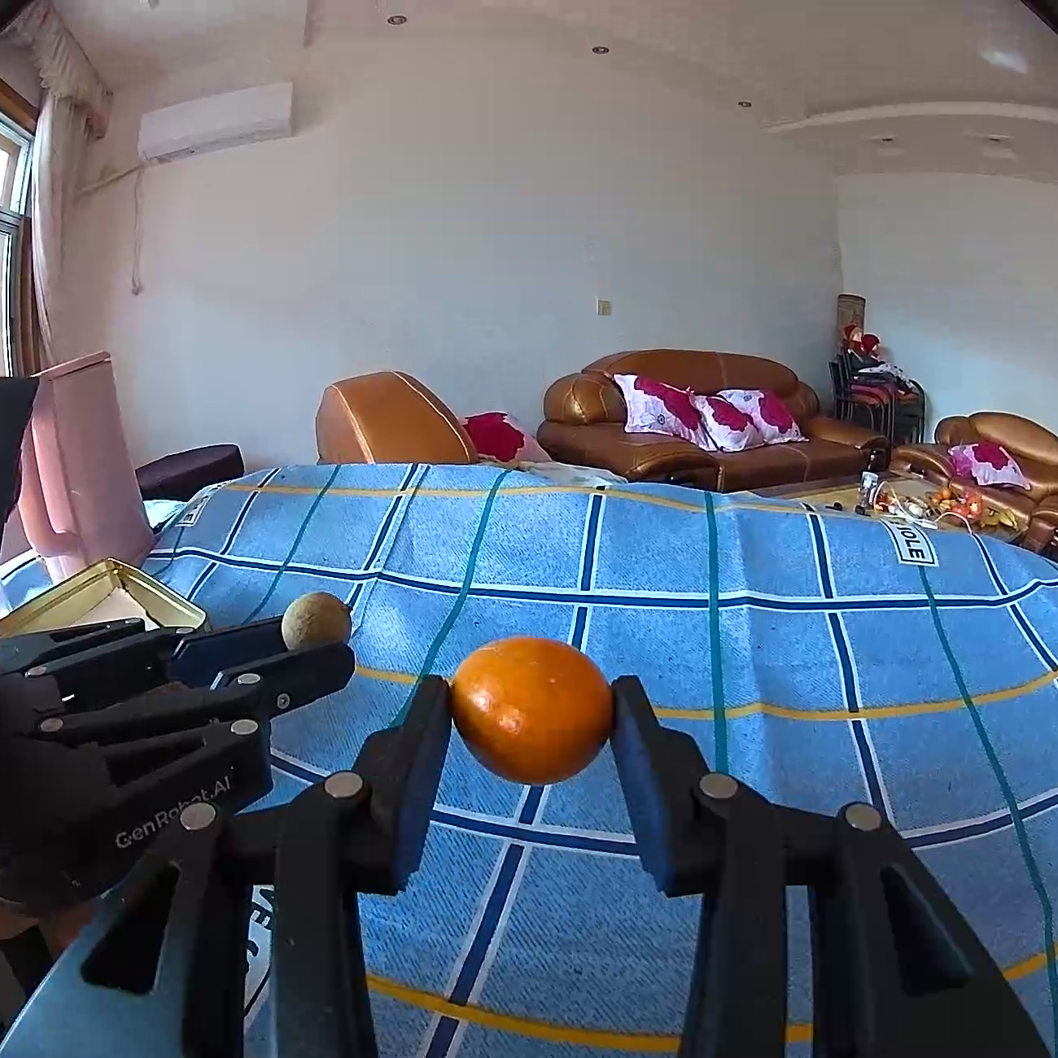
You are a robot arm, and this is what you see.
If I drag the small orange at column 531, row 703 straight toward the small pale fruit at column 318, row 618, which way does it move in the image, left or right?
left
After swapping the positions of the small orange at column 531, row 703 and the small pale fruit at column 318, row 618 in an editor, which side of the small pale fruit at column 318, row 618 is the small orange at column 531, row 703 on, right or left?
left
Suppose a sound pulse were emitted from the camera. Which would it hit later, the small orange at column 531, row 703 or the small pale fruit at column 318, row 618?
the small pale fruit
